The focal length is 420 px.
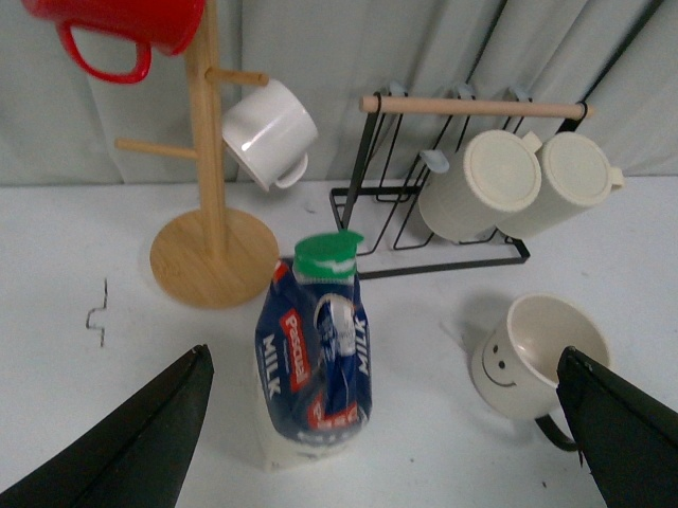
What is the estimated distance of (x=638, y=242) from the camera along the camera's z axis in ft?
1.911

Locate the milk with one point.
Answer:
(316, 354)

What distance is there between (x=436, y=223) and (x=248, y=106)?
207mm

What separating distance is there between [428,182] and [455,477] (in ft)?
0.878

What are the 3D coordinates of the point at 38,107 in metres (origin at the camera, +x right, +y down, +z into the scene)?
(-0.261, -0.134, 0.364)

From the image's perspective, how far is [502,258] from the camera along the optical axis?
50.6 centimetres

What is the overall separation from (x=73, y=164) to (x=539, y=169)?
0.452 m

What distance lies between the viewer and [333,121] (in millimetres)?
446

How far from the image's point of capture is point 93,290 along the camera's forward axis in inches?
15.58

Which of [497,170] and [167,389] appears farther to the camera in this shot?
[497,170]

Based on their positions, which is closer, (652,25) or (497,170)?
(497,170)

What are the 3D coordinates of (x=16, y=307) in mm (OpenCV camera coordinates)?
(-287, 41, 373)

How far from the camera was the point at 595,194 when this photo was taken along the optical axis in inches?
14.95

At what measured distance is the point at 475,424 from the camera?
38.2 cm

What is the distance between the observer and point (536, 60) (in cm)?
42.7

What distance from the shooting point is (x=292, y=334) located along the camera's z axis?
24.8 cm

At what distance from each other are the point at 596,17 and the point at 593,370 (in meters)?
0.439
